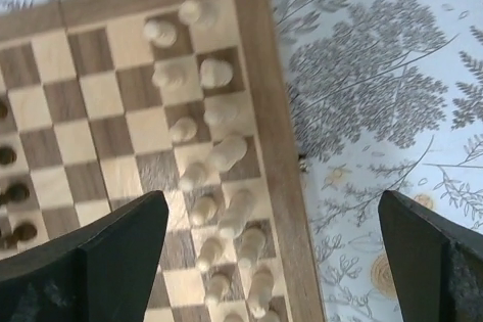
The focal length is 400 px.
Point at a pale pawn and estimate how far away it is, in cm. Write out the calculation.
Pixel: (231, 149)
Edges: (219, 143), (236, 162)
Size in the image = sqrt((236 - 219)**2 + (162 - 143)**2) = 25 px
True size ~ 1.7 cm
Distance = focal length * true size / size in the image = 400 * 1.7 / 25 = 27.2 cm
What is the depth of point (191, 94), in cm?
27.8
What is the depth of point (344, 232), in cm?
31.0
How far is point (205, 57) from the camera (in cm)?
27.3
